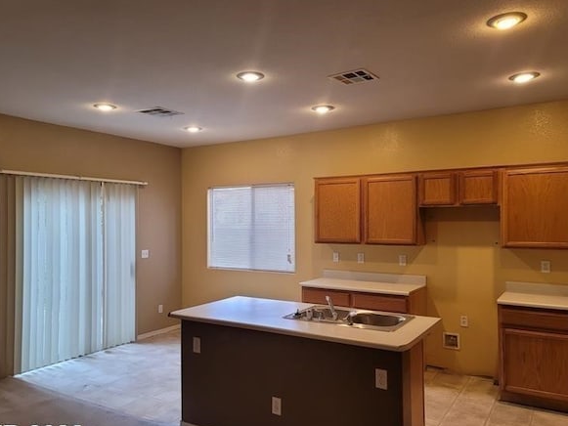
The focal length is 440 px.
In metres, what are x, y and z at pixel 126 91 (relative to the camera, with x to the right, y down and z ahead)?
(-1.28, -0.99, 3.59)

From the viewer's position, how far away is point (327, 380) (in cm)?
272

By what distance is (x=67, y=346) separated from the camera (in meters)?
4.82

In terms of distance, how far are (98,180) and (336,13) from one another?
3.82 meters

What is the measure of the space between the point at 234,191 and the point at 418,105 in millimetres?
2836

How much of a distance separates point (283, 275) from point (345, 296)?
1.27m

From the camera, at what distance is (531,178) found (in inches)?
152

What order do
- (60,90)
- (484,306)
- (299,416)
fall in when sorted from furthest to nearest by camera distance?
(484,306)
(60,90)
(299,416)

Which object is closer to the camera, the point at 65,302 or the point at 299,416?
the point at 299,416

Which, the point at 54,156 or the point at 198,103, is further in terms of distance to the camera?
the point at 54,156

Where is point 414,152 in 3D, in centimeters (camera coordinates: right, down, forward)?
(136, -63, 465)

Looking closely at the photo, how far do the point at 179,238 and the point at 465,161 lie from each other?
157 inches

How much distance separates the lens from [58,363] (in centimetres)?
470

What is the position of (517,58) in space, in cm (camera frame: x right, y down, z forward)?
(152, -101, 291)

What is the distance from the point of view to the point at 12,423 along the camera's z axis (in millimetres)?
3309

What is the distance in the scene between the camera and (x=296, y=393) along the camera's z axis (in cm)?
283

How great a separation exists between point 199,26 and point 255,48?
41cm

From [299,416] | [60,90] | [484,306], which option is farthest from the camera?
[484,306]

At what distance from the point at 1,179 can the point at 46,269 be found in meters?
1.01

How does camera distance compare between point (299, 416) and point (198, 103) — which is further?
point (198, 103)

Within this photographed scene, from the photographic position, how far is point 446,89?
3589mm

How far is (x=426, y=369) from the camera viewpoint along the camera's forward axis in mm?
4563

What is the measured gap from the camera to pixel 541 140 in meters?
4.04
